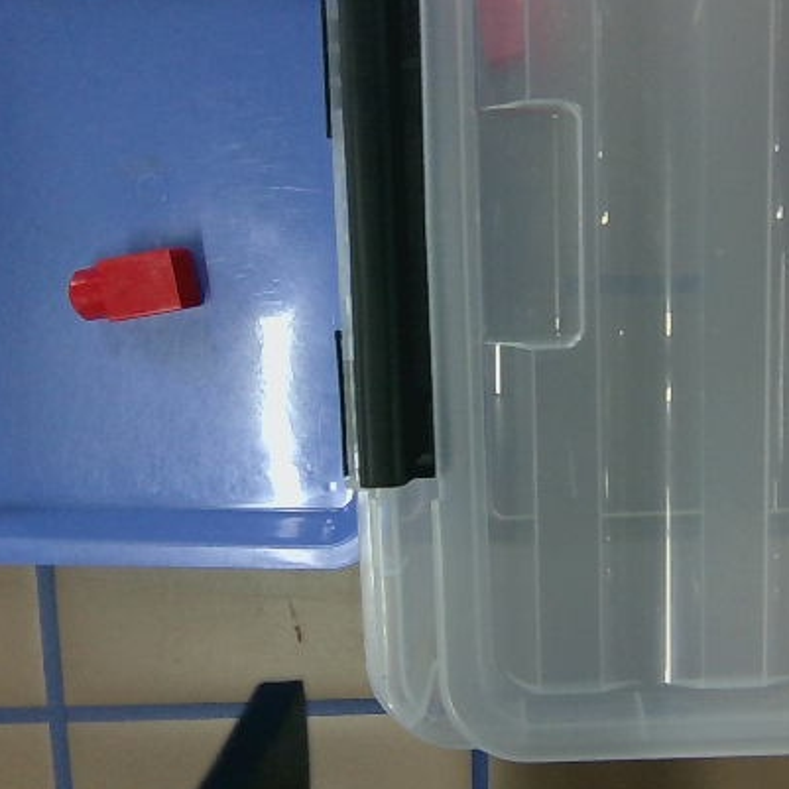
(1) Forward gap along the gripper's axis between gripper tips and the blue tray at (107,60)? I need it in mm. Tell me briefly.
Solution: Still 324 mm.
(2) How should I move, left or right, to get my gripper in line with the blue tray? Tell me briefly.
Solution: Left, judging by the image.
(3) vertical gripper-frame offset to the blue tray? I need it in mm. Answer in a sentence.
Solution: Go 178 mm up.
